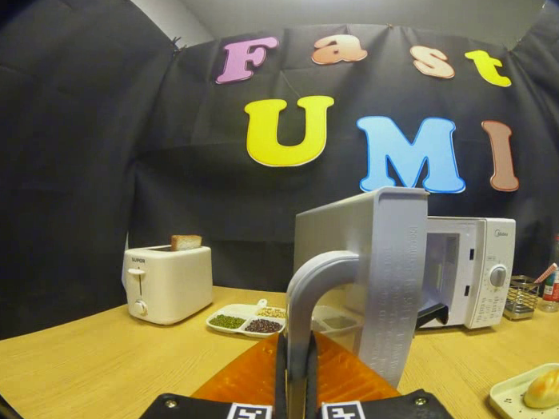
Can you tell how far the spot at pixel (145, 318) is from the camera?
Answer:
From the lens, the spot at pixel (145, 318) is about 423 mm away.
Is the spot at pixel (330, 81) or is the white microwave at (481, 277) the farther one from the camera?
Answer:
Checking the spot at pixel (330, 81) against the white microwave at (481, 277), the farther from the camera turns out to be the spot at pixel (330, 81).
Depth to the spot at pixel (408, 262), please.
Answer:
In this image, the depth of the spot at pixel (408, 262) is roughly 107 mm.
Next, the distance between the white toaster at (169, 281) and the white microwave at (481, 277).
Answer:
Straight-line distance, the white toaster at (169, 281) to the white microwave at (481, 277): 560 mm.
Find the real distance, not the image one, between the spot at pixel (378, 249) and the spot at pixel (342, 46).
Answer:
The distance separating the spot at pixel (378, 249) and the spot at pixel (342, 46) is roughly 1116 mm.
In this image, which is closer: the spot at pixel (121, 373) or the white toaster at (169, 281)?
Answer:
Out of the spot at pixel (121, 373) and the white toaster at (169, 281), closest to the camera is the spot at pixel (121, 373).
